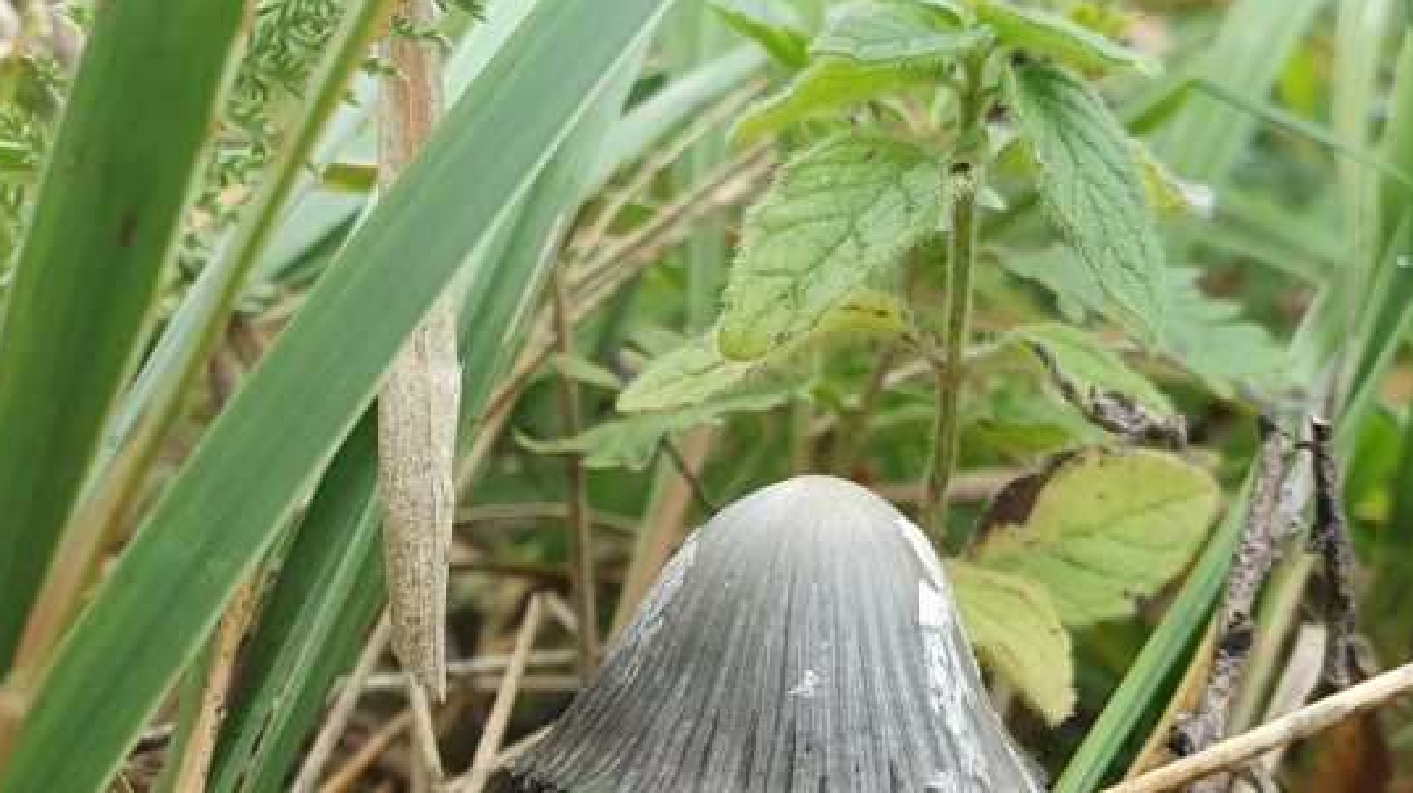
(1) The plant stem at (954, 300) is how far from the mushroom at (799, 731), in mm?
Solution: ~43 mm
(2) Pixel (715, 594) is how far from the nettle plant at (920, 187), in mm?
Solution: ~34 mm
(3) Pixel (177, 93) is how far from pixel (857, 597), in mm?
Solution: ~58 mm
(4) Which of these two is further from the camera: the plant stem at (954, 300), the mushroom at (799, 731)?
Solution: the plant stem
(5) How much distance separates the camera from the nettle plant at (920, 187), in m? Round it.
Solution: ~0.19 m
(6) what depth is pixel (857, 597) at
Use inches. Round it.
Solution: ~7 in
